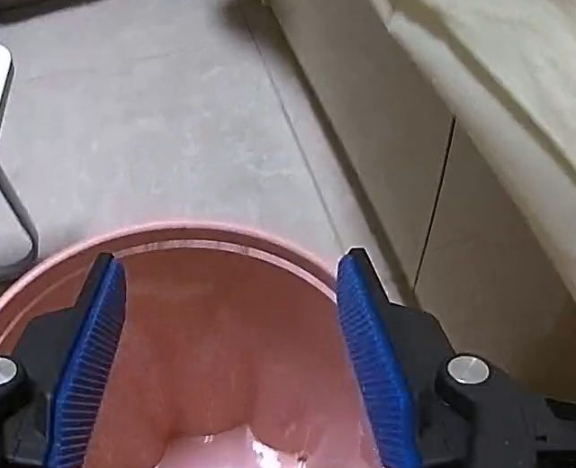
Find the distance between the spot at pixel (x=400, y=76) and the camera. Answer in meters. About 0.432 m from the camera.
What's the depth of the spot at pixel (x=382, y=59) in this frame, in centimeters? Depth: 45.8 cm.
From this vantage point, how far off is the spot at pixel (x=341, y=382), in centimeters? 35.3 cm or so.
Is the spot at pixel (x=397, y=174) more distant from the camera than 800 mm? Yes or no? No.
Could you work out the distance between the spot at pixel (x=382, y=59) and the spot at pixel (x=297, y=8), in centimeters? I get 31.1 cm.
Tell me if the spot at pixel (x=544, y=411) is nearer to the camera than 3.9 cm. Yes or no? No.
